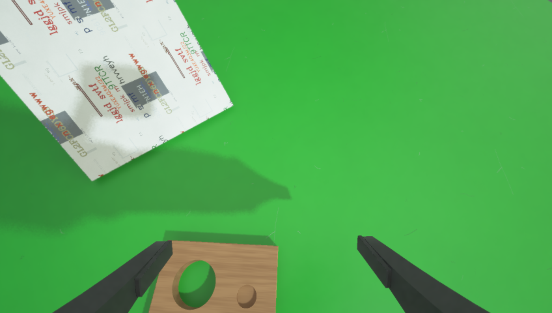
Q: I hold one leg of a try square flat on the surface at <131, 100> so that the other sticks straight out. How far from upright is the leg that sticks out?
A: 40 degrees
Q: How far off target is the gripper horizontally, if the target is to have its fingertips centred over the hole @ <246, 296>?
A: 1.3 in
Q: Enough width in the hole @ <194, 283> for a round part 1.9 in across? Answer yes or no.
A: no
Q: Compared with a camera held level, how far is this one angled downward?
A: 62 degrees
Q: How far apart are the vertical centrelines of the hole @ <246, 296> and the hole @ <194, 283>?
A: 1.5 in
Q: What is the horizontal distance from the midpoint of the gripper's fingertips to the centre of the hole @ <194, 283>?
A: 2.3 in
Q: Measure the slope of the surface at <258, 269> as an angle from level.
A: 0 degrees
